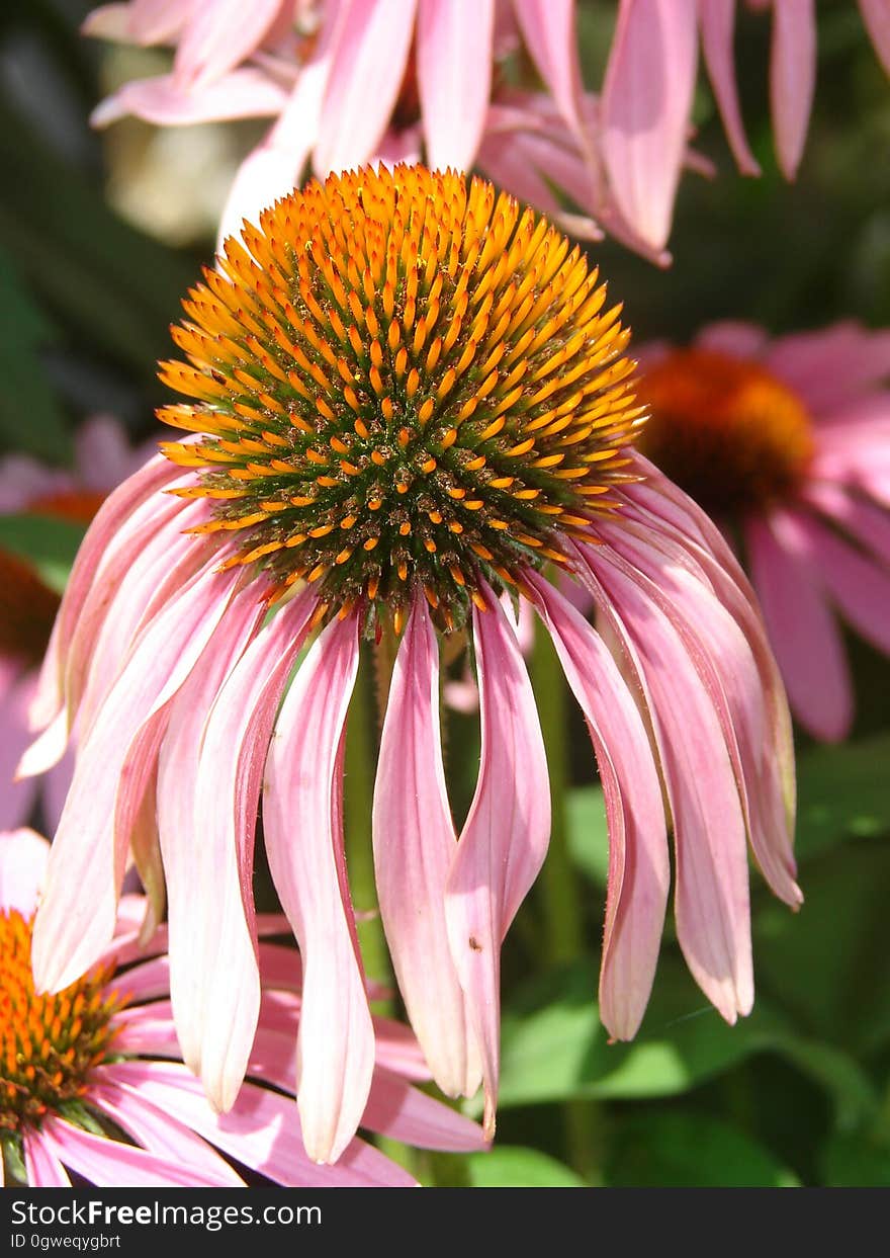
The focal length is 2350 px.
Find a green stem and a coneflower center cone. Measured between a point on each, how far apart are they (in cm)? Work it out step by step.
Green stem: at (363, 829), depth ≈ 21.5 cm
Coneflower center cone: at (402, 393), depth ≈ 17.9 cm
Offset across the image ≈ 3.7 cm
Depth offset = 21.5 − 17.9 = 3.6 cm
Distance = √(offset across the image² + depth offset²) = √(3.7² + 3.6²) = 5.2 cm
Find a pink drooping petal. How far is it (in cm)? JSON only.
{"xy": [498, 832], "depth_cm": 17.0}
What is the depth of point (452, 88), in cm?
20.2
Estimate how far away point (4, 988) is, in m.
0.187
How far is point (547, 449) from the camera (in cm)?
18.2
